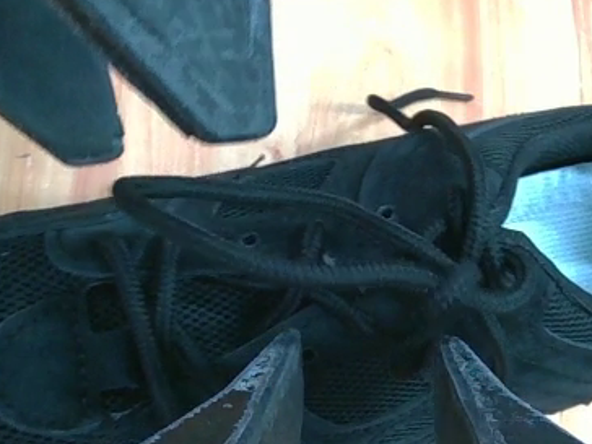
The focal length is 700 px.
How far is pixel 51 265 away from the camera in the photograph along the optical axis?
15.3 centimetres

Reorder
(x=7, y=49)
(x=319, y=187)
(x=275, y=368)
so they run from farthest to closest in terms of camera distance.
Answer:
(x=319, y=187)
(x=7, y=49)
(x=275, y=368)

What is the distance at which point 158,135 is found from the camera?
24.6 cm

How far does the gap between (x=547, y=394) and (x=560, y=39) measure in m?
0.200

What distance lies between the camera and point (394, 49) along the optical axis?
0.286m

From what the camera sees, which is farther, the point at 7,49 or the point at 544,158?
the point at 544,158

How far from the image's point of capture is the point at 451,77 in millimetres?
290

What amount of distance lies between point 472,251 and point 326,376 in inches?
1.71

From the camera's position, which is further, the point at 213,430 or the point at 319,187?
the point at 319,187

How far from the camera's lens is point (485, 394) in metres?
0.105

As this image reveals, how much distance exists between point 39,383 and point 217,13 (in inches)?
3.41

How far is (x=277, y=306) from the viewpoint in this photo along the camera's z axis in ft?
0.496

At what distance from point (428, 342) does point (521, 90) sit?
182mm

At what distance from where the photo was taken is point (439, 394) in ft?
0.406

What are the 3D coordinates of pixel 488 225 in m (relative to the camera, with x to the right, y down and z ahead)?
(0.040, 0.001, 0.143)

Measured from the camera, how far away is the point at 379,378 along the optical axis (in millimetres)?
159

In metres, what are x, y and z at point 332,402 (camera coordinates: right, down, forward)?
(0.009, 0.041, 0.159)

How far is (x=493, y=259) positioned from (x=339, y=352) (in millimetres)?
39

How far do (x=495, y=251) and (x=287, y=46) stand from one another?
6.01 inches

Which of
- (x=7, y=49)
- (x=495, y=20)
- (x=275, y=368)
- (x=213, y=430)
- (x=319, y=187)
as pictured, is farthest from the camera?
(x=495, y=20)

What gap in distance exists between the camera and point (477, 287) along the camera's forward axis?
0.475 ft

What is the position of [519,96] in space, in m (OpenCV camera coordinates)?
(0.096, -0.054, 0.298)
